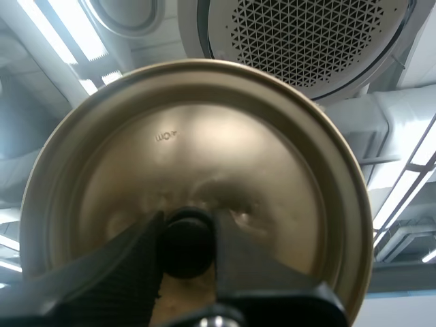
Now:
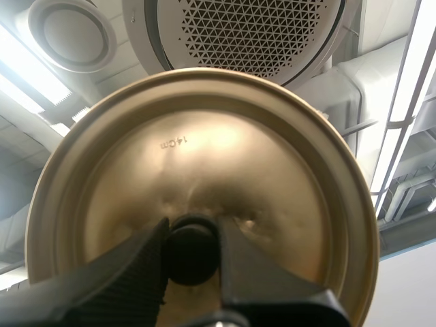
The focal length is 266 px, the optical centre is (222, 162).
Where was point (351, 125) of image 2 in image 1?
[370, 156]
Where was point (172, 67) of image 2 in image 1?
[212, 54]
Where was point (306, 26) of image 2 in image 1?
[355, 46]
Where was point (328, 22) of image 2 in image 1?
[378, 47]
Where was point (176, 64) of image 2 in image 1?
[216, 52]
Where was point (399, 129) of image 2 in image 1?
[417, 173]
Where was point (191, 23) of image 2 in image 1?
[242, 14]
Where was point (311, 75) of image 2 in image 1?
[345, 97]
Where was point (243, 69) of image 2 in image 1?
[280, 73]
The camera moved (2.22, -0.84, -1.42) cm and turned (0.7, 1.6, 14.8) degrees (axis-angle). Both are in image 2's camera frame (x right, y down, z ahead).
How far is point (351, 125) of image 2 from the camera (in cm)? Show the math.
Same point in image 1: (370, 156)
Lens distortion: small
Without the rotation = (370, 156) rotated by (-0.7, -1.6, -14.8) degrees = (354, 123)
Disparity in x = 354 - 351 = 3 px, too small to triangulate
Estimated depth ~ 211.7 cm
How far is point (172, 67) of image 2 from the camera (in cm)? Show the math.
Same point in image 1: (212, 54)
Lens distortion: small
Without the rotation = (212, 54) rotated by (-0.7, -1.6, -14.8) degrees = (178, 64)
Disparity in x = 178 - 172 = 6 px, too small to triangulate
Estimated depth ~ 111.2 cm
